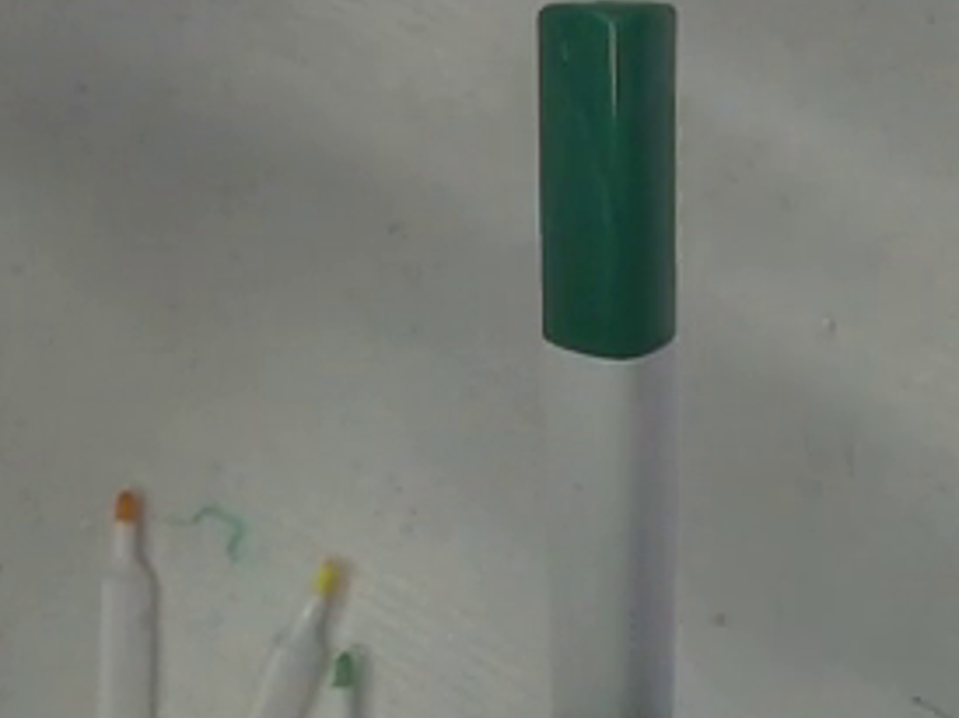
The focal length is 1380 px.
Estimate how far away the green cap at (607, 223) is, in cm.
11.6
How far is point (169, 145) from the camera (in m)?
0.328
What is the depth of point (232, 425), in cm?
32.5
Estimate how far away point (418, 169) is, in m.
0.312
